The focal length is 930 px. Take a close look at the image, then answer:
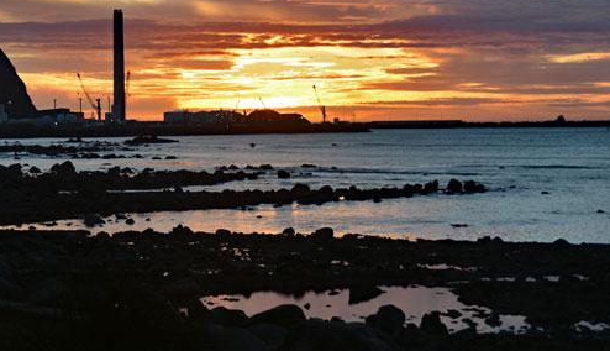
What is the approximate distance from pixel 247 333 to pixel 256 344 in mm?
266

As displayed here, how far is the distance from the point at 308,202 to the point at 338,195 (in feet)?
12.4

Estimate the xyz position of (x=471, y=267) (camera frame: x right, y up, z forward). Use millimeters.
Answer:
(4188, -2324, 24045)

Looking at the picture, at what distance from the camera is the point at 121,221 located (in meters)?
35.0

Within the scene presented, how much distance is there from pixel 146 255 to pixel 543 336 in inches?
476

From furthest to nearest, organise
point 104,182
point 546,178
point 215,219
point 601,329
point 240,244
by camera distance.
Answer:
point 546,178
point 104,182
point 215,219
point 240,244
point 601,329

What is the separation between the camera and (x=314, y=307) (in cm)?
1880

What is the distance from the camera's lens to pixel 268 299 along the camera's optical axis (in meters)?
19.6

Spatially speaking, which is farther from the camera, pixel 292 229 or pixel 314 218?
pixel 314 218

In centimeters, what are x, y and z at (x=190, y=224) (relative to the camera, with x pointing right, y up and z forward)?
(-429, -184, 3497)

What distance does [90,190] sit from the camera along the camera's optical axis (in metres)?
45.4

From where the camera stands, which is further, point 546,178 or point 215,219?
point 546,178

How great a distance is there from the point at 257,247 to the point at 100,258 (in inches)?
192

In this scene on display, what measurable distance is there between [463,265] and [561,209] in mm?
22139

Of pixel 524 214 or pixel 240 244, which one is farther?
pixel 524 214

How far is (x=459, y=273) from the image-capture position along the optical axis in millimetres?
22998

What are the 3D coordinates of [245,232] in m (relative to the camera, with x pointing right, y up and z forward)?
(-2.02, -1.94, 31.57)

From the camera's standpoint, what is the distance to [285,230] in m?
30.6

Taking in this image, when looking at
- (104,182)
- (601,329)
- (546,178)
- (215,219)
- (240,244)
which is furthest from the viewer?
(546,178)

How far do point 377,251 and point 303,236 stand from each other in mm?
3745

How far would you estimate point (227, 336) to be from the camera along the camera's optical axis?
1048 centimetres

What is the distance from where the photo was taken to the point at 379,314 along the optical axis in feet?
49.6

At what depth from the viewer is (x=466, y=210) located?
43.0 meters
